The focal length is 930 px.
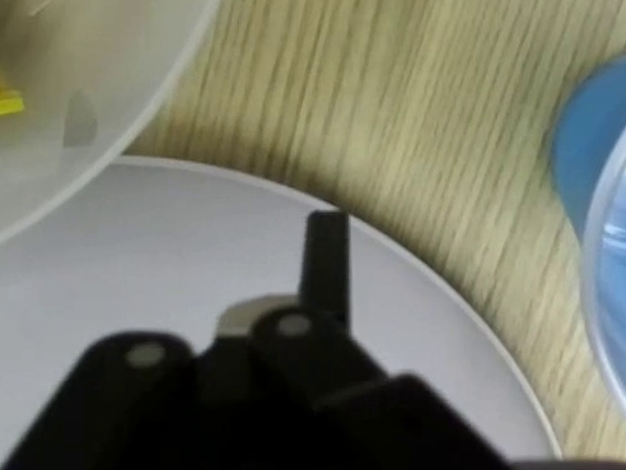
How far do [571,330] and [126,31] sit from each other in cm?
15.6

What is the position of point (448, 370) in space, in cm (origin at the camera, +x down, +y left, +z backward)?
(4.0, -4.1, -28.0)

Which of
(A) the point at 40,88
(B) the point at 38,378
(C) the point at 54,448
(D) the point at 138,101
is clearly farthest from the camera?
(B) the point at 38,378

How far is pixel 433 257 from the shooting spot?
0.279 m

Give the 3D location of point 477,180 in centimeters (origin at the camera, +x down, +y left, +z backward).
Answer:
(-1.6, -4.9, -27.3)

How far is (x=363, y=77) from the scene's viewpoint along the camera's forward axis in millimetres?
267

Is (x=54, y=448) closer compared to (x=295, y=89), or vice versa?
(x=54, y=448)

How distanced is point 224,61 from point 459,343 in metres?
0.108

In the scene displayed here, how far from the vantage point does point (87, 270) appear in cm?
27.7

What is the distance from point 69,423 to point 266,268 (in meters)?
0.171

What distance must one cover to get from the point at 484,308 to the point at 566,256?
2.9 cm

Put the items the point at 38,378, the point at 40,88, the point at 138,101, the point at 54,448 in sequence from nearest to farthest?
the point at 54,448, the point at 138,101, the point at 40,88, the point at 38,378

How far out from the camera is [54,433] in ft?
0.341

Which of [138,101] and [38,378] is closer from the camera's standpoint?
[138,101]

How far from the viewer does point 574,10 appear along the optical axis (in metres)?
0.261

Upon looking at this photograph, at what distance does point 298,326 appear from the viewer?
12.3cm

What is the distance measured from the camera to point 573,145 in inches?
9.58

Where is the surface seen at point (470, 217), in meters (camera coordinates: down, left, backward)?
(-0.005, -0.047, -0.276)

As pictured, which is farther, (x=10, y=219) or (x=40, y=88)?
(x=40, y=88)

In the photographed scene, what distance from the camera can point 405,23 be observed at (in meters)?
0.263

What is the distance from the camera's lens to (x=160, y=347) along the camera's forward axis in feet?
0.388

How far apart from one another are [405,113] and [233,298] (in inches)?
2.92

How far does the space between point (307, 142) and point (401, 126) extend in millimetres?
28
